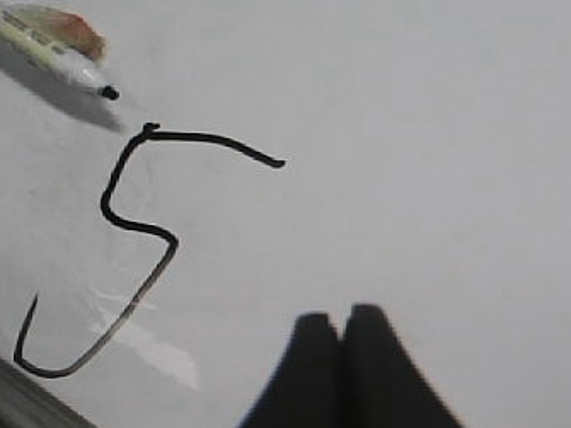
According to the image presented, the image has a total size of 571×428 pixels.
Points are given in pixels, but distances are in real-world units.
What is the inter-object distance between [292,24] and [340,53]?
1.18 inches

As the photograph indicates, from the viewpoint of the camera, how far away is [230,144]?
0.368 m

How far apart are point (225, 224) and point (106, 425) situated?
0.092m

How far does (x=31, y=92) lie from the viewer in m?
0.421

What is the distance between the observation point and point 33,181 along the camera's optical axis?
0.402 meters

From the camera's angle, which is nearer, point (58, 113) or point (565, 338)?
point (565, 338)

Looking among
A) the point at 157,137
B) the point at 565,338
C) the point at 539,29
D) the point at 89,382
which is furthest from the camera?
the point at 157,137

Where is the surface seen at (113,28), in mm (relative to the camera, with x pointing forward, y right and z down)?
(417, -85, -93)

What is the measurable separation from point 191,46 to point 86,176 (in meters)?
0.078

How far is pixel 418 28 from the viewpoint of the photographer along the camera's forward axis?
35.4 centimetres

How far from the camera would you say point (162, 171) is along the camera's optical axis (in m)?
0.378

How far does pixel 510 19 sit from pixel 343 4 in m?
0.077

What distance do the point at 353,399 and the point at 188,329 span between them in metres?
0.262

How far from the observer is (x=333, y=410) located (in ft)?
0.294

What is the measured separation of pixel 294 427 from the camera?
0.085 m

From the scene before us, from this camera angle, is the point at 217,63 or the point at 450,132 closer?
the point at 450,132

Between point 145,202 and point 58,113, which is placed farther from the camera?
point 58,113

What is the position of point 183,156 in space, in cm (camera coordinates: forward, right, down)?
(37.7, -4.6, -2.6)

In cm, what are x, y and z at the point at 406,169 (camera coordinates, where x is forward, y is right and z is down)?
(33.6, 4.9, -1.8)

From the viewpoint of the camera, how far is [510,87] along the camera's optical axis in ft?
1.080

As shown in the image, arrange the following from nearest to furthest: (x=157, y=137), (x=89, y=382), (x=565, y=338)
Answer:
1. (x=565, y=338)
2. (x=89, y=382)
3. (x=157, y=137)

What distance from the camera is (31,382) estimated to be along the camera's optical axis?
0.366 meters

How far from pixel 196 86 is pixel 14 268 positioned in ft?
0.378
